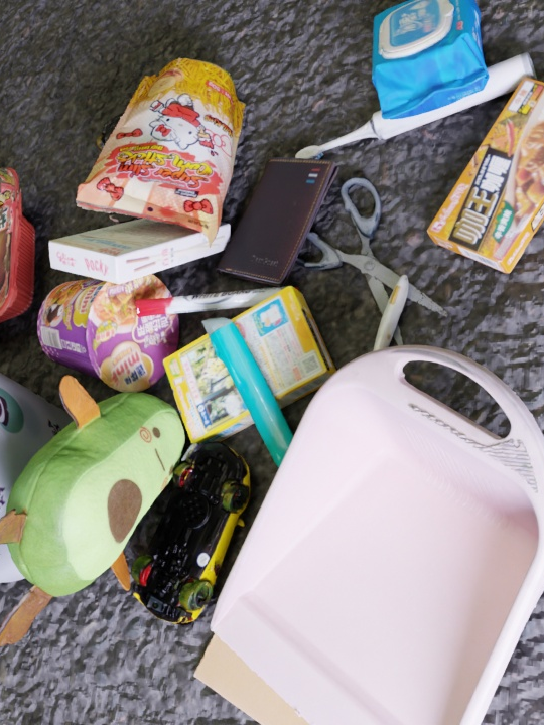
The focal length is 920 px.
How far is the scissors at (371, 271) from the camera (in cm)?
79.9
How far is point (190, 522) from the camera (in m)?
0.754
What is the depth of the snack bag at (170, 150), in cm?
87.3
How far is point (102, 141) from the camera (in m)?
0.951
